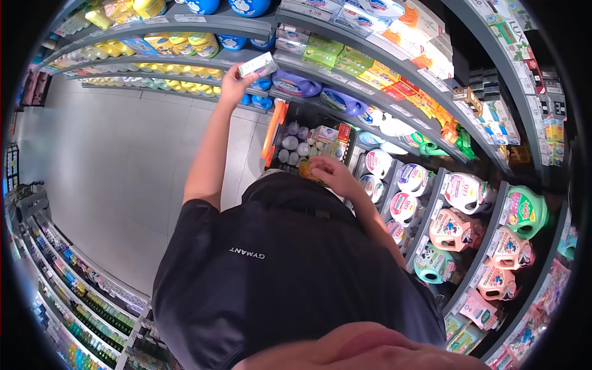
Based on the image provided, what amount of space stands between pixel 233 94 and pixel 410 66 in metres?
0.437

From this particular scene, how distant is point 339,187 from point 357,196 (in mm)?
48

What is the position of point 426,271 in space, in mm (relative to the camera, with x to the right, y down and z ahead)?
(652, 435, 688)

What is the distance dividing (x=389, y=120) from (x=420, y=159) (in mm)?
610

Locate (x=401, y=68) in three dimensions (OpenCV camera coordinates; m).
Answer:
(0.255, -0.273, 0.336)

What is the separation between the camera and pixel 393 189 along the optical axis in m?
1.101

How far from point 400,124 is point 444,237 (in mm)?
638

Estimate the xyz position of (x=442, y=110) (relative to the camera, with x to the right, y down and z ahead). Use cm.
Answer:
(63.2, -31.1, 57.6)

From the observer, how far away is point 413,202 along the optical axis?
95.4cm

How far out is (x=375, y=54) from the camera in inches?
12.79

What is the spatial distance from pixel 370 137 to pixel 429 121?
65.6cm

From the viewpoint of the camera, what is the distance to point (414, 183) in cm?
94.3

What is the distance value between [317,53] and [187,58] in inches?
21.94

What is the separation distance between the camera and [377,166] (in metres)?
1.332

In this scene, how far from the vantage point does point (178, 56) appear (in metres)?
0.570

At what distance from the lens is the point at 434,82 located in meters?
0.322

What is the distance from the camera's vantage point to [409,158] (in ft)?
4.280

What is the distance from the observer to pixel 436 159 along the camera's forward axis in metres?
1.064
